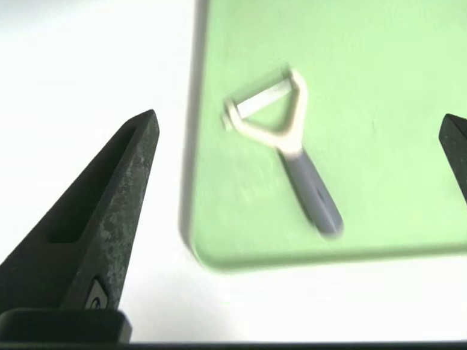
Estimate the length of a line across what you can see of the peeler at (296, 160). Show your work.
Physical span ≈ 13.8 cm
Opposite edges: (261, 91), (334, 235)
Span in pixels = √((334 - 261)² + (235 - 91)²) = 161 px
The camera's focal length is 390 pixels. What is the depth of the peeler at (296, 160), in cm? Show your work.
Distance = focal length · physical span / span in pixels = 390 · 13.8 / 161 = 33.4 cm
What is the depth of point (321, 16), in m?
0.314
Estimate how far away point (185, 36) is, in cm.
28.6
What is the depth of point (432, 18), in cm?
34.9
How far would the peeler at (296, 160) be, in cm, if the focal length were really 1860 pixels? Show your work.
Distance = focal length · physical span / span in pixels = 1860 · 13.8 / 161 = 159.4 cm
